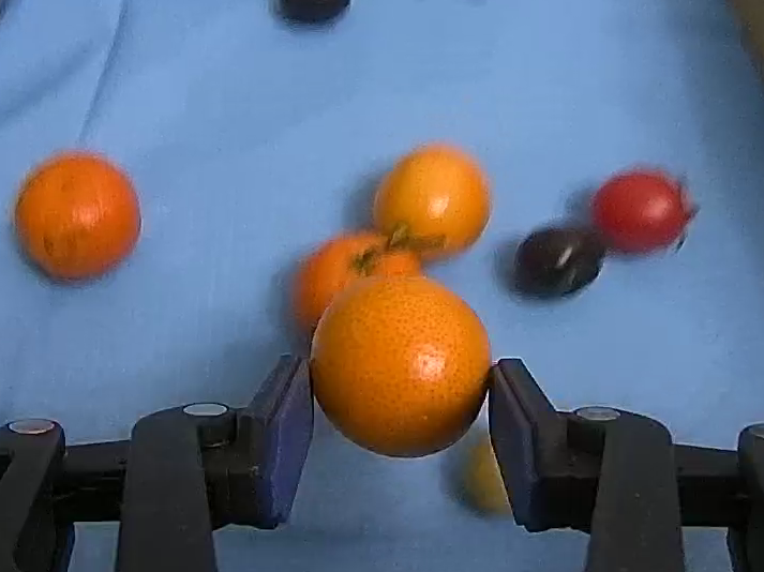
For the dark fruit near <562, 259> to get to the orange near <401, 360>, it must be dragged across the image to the left.
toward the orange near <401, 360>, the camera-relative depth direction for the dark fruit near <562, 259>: closer
